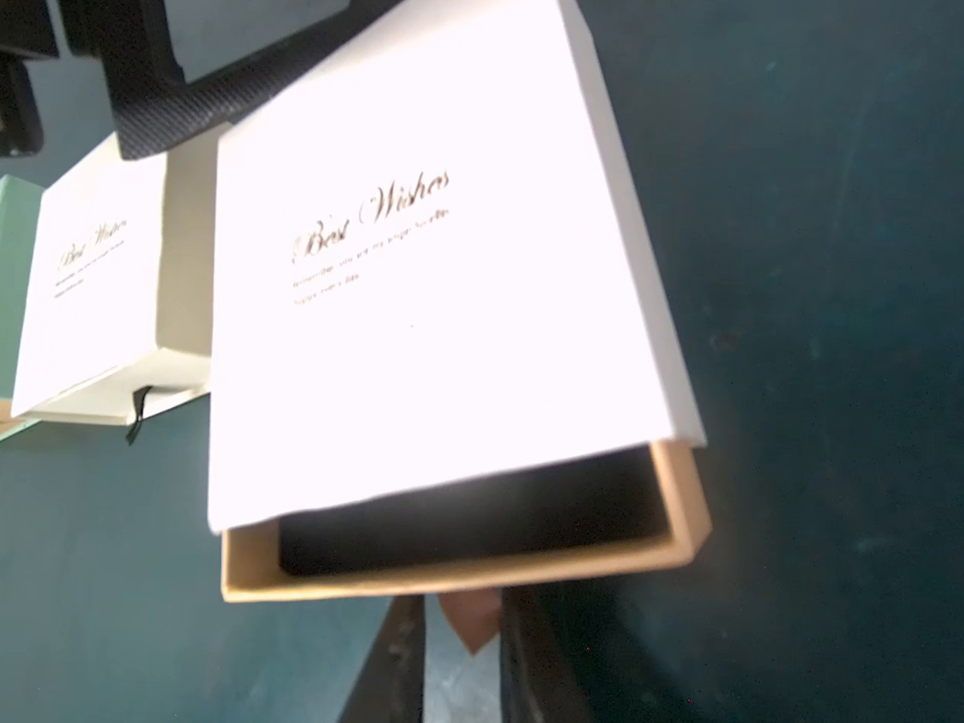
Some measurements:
fingertips to the drawer-style jewelry box near (418, 270) = 9 millimetres left, 55 millimetres up, 25 millimetres forward
